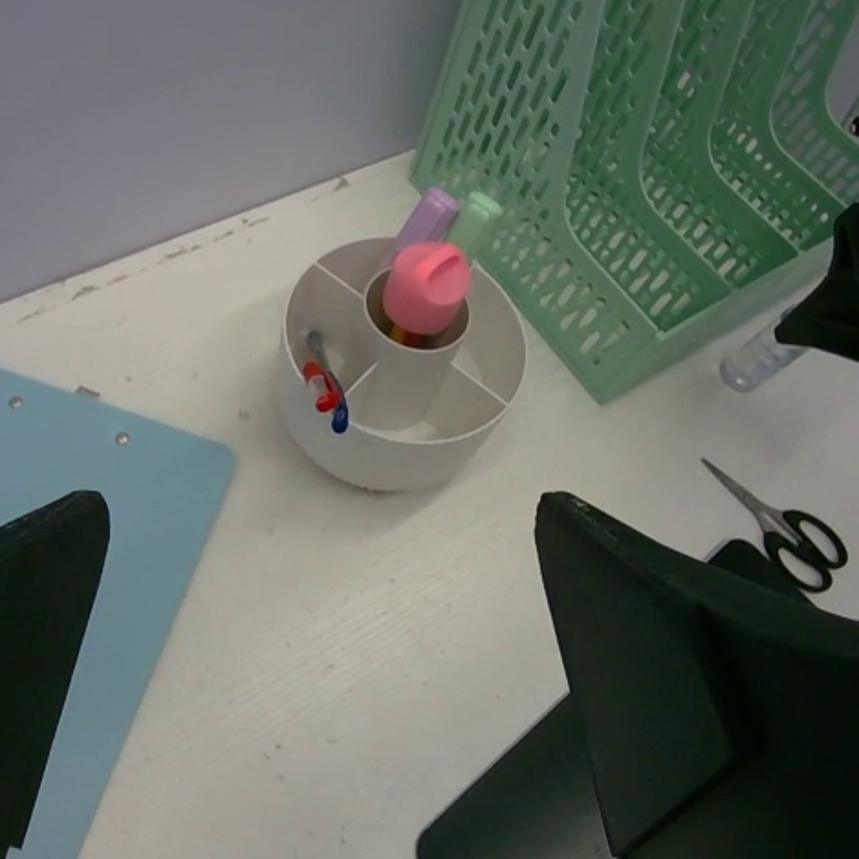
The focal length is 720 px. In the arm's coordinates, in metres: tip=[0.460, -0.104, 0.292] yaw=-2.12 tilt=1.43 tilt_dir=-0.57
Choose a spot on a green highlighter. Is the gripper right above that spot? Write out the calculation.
Green highlighter: at (471, 231)
Where the gripper would land: (261, 724)
Offset right in the picture ≈ 0.104 m
Offset up in the picture ≈ 0.259 m
Picture right, in the arm's axes = (cos(yaw), sin(yaw)) = (cos(-2.12), sin(-2.12)) = (-0.522, -0.853)
Picture up, in the arm's axes = (-sin(yaw), cos(yaw)) = (0.853, -0.522)
Move = offset right * picture right + offset up * picture up = 0.104 * (-0.522, -0.853) + 0.259 * (0.853, -0.522) = (0.167, -0.224) m
Goal = tip + move = (0.460, -0.104) + (0.167, -0.224) = (0.627, -0.328) m
Length of the move = sqrt(0.167^2 + (-0.224)^2) = 0.279 m
Lined up (within 0.02 m)? 0.279 >= 0.02, so no
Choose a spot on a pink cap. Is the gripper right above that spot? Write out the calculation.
Pink cap: at (429, 281)
Where the gripper would land: (261, 724)
Offset right in the picture ≈ 0.067 m
Offset up in the picture ≈ 0.189 m
Picture right, in the arm's axes = (cos(yaw), sin(yaw)) = (cos(-2.12), sin(-2.12)) = (-0.522, -0.853)
Picture up, in the arm's axes = (-sin(yaw), cos(yaw)) = (0.853, -0.522)
Move = offset right * picture right + offset up * picture up = 0.067 * (-0.522, -0.853) + 0.189 * (0.853, -0.522) = (0.126, -0.156) m
Goal = tip + move = (0.460, -0.104) + (0.126, -0.156) = (0.586, -0.260) m
Length of the move = sqrt(0.126^2 + (-0.156)^2) = 0.201 m
Lined up (within 0.02 m)? 0.201 >= 0.02, so no
